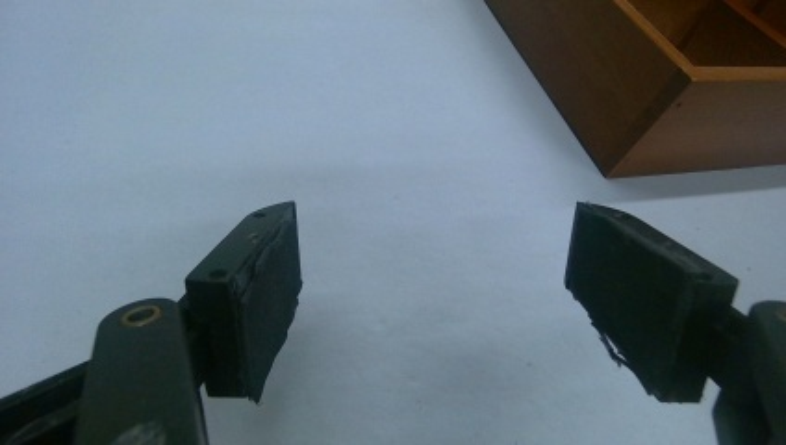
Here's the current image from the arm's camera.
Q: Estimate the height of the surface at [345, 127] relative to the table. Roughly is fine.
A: Its height is 0 inches.
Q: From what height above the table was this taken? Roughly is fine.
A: It's 4 inches up.
